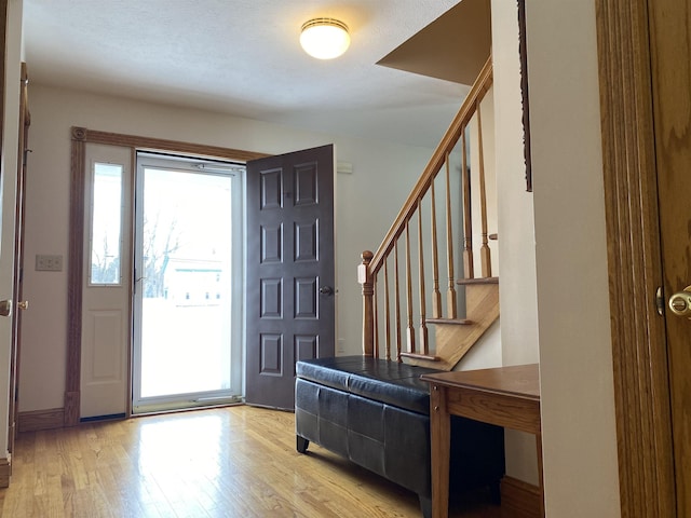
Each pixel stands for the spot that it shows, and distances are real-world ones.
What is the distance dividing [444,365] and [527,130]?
1.28 metres

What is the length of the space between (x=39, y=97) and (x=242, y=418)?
8.66ft

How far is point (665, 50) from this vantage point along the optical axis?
868 mm

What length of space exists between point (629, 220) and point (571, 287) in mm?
169

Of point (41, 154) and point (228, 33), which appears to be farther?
point (41, 154)

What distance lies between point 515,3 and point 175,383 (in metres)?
3.51

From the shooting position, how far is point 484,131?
11.2ft

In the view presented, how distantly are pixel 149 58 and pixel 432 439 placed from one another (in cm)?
281

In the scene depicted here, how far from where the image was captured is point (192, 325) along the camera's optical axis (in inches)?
166

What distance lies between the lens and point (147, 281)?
13.2ft

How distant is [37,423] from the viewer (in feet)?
11.1

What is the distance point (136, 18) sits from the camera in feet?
8.98

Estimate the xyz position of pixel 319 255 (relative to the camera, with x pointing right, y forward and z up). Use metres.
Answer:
(-0.20, 3.86, 0.03)

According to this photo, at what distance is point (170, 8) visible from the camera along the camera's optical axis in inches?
104

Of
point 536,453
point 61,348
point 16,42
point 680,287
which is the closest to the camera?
point 680,287

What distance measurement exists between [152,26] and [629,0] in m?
2.59

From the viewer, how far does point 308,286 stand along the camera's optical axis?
3.91 m

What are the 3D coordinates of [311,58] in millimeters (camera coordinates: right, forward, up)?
(-215, 3271, 1263)

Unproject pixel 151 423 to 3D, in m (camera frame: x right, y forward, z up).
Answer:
(-1.35, 3.61, -1.14)

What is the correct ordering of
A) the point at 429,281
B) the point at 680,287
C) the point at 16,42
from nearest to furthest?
the point at 680,287 < the point at 16,42 < the point at 429,281

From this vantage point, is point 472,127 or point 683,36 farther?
point 472,127

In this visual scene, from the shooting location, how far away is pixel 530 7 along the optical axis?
109 cm
